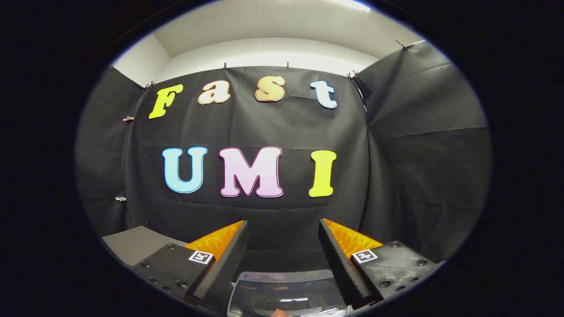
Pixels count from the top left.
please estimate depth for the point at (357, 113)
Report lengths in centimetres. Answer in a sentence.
The point at (357, 113) is at a depth of 85.4 cm.
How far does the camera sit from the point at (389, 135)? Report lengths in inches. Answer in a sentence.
From the lens, the point at (389, 135) is about 26.2 in away.
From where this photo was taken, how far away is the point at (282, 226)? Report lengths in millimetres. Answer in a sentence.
The point at (282, 226) is at a depth of 743 mm.
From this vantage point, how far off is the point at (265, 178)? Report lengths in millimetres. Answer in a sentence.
In camera coordinates, the point at (265, 178) has a depth of 745 mm.
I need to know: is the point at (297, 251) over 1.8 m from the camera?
no
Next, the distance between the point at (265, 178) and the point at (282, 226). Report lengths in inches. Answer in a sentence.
From the point at (265, 178) to the point at (282, 226) it is 13.6 in.
